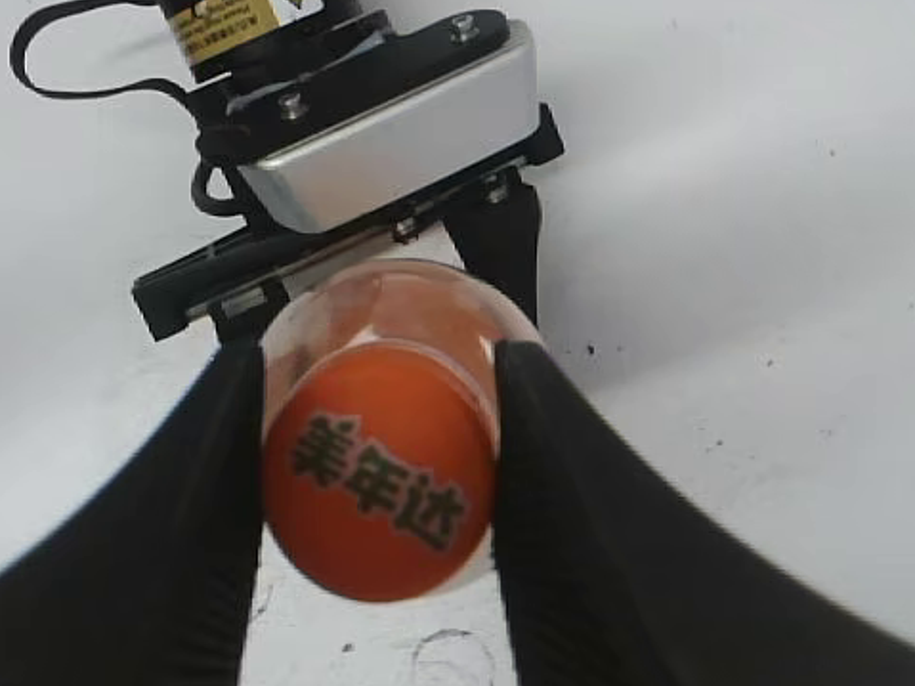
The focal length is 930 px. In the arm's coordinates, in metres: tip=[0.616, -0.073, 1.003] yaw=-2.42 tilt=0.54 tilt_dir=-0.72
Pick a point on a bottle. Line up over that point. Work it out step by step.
Bottle: at (381, 396)
Where the gripper would land: (382, 422)
Offset right in the image ≈ 0.001 m
Offset up in the image ≈ 0.004 m
Image right, in the arm's axes = (cos(yaw), sin(yaw)) = (cos(-2.42), sin(-2.42)) = (-0.751, -0.661)
Image up, in the arm's axes = (-sin(yaw), cos(yaw)) = (0.661, -0.751)
Move = offset right × image right + offset up × image up = 0.001 × (-0.751, -0.661) + 0.004 × (0.661, -0.751) = (0.002, -0.004) m
Goal = tip + move = (0.616, -0.073) + (0.002, -0.004) = (0.618, -0.077) m
Distance to move = √(0.002² + (-0.004)²) = 0.004 m
Already lined up (within 0.02 m)? 0.004 < 0.02, so yes
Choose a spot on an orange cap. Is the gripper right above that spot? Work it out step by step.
Orange cap: at (377, 463)
Where the gripper would land: (382, 422)
Offset right in the image ≈ 0.000 m
Offset up in the image ≈ -0.003 m
Image right, in the arm's axes = (cos(yaw), sin(yaw)) = (cos(-2.42), sin(-2.42)) = (-0.751, -0.661)
Image up, in the arm's axes = (-sin(yaw), cos(yaw)) = (0.661, -0.751)
Move = offset right × image right + offset up × image up = 0.000 × (-0.751, -0.661) + (-0.003) × (0.661, -0.751) = (-0.002, 0.002) m
Goal = tip + move = (0.616, -0.073) + (-0.002, 0.002) = (0.614, -0.071) m
Distance to move = √((-0.002)² + 0.002²) = 0.003 m
Lined up (within 0.02 m)? 0.003 < 0.02, so yes
